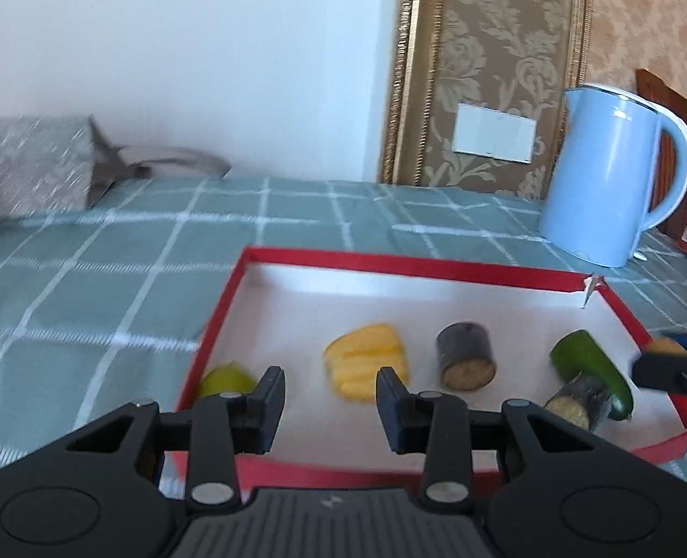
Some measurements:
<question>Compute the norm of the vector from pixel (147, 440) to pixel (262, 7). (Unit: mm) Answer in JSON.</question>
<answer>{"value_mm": 725}</answer>
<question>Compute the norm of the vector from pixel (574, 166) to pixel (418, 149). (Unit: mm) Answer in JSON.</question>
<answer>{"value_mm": 284}</answer>
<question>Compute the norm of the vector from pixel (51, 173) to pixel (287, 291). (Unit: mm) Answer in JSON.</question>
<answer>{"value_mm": 339}</answer>
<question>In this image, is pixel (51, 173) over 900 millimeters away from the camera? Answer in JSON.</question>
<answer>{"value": false}</answer>
